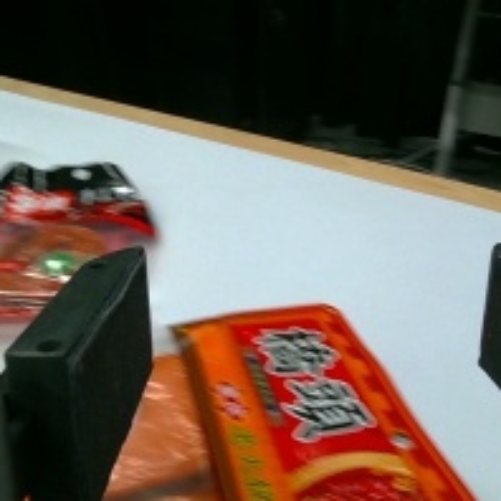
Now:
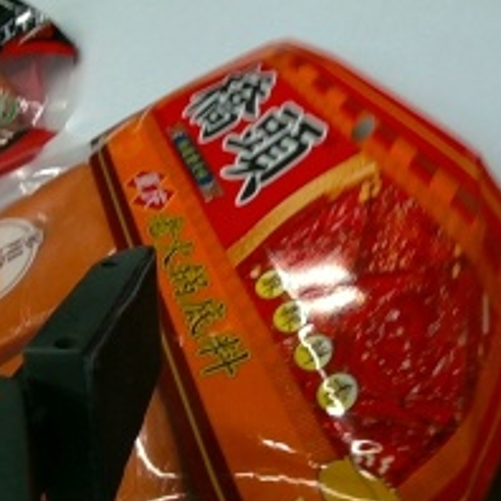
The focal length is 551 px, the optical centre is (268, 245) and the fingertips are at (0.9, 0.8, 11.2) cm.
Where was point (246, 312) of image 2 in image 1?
out of view
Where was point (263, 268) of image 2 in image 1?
out of view
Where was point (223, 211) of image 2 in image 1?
[284, 439]
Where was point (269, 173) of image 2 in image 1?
[324, 428]
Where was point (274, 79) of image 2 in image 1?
[335, 357]
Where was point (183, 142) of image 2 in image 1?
[254, 365]
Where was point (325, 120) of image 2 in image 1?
[372, 412]
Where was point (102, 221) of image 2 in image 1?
[192, 417]
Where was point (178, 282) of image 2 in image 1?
[251, 491]
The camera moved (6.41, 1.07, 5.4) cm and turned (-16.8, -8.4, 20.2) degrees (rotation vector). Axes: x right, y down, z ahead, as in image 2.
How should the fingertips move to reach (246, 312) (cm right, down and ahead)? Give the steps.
Match in image 1: out of view, so can't triangulate
Estimated depth ≈ 12.9 cm
Right of the camera = (x - centre x) × depth / focal length = (246 - 268) × 12.9 / 551 = -0.5 cm
Down from the camera = (y - centre y) × depth / focal length = (312 - 245) × 12.9 / 551 = 1.6 cm
Offset = (right, down, depth) - fingertips = (-0.5, 1.6, 12.9) - (0.9, 0.8, 11.2) = (-1.4, 0.8, 1.7) cm
Is that point where the fingertips would close? maybe
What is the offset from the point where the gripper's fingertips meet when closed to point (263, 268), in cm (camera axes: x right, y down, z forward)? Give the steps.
Match in image 1: out of view, so can't triangulate
Estimated depth ≈ 13.5 cm
Right of the camera = (x - centre x) × depth / focal length = (263 - 268) × 13.5 / 551 = -0.1 cm
Down from the camera = (y - centre y) × depth / focal length = (268 - 245) × 13.5 / 551 = 0.6 cm
Offset = (right, down, depth) - fingertips = (-0.1, 0.6, 13.5) - (0.9, 0.8, 11.2) = (-1.0, -0.2, 2.3) cm
Is that point where the fingertips would close? no
